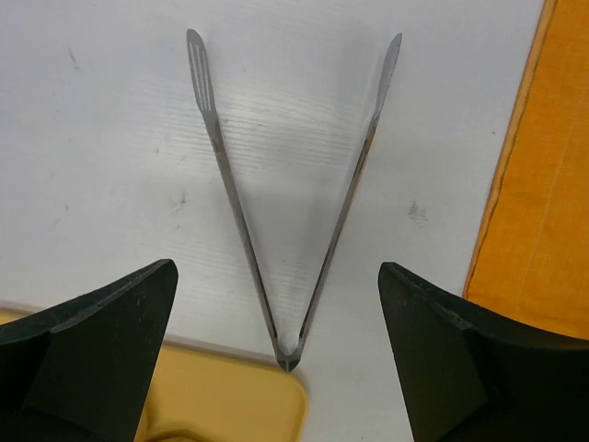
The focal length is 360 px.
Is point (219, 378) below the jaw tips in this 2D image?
yes
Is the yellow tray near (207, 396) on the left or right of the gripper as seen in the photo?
left
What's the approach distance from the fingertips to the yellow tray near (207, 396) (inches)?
0.2 in
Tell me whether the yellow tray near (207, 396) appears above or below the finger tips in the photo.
below
